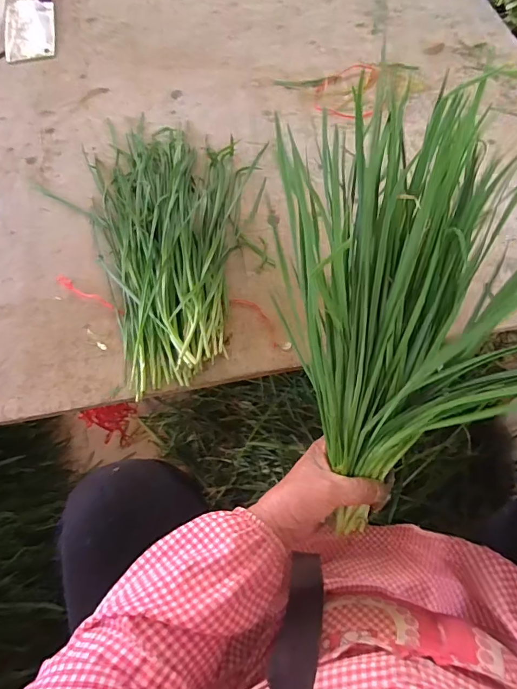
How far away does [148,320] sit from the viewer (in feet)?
1.625

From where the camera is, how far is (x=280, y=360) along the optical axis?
0.492 metres

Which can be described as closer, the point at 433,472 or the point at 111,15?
the point at 433,472

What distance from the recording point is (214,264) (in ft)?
1.711

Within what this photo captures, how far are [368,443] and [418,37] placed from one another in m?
0.763

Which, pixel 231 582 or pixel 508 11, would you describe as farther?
pixel 508 11

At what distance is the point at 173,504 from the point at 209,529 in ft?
0.286

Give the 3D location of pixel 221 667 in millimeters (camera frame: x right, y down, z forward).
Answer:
(-29, 263, 337)

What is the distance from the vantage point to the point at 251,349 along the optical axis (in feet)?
1.640

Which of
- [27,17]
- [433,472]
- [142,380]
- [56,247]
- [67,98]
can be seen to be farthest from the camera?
[27,17]

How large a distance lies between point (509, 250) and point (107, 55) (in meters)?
0.738

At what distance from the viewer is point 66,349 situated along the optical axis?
0.515 metres

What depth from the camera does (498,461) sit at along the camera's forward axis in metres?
0.705

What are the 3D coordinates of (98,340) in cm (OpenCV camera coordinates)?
(-19.6, -0.5, 51.6)

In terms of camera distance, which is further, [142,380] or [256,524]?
[142,380]

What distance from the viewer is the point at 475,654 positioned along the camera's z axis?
1.033 feet

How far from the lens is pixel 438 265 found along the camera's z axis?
1.110ft

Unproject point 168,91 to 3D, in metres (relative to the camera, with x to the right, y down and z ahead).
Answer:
(-0.148, -0.420, 0.704)

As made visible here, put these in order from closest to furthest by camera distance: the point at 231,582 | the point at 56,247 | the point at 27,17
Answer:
the point at 231,582, the point at 56,247, the point at 27,17

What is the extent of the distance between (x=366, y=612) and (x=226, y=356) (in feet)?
0.933

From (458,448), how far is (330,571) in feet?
1.105

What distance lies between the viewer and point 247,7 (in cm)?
79.5

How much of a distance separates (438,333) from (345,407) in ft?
0.328
